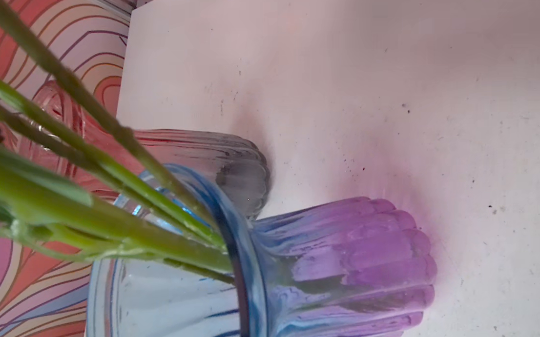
Quick one: the point at (240, 229) nearer the lens than the point at (63, 9)? True or false?
True.
Distance of the point at (76, 290) from the lens?
666 mm.
In this picture, how far from the camera is the point at (490, 130)?
245 mm.
What's the distance from my viewpoint to the point at (458, 69)?
266 mm.
How far does the camera sit from the point at (510, 155)?
235 mm.
What's the depth of the point at (484, 109) in this frame?
250 mm.
How much distance lies between the point at (510, 155) and the point at (490, 130), point to point?
22 mm.
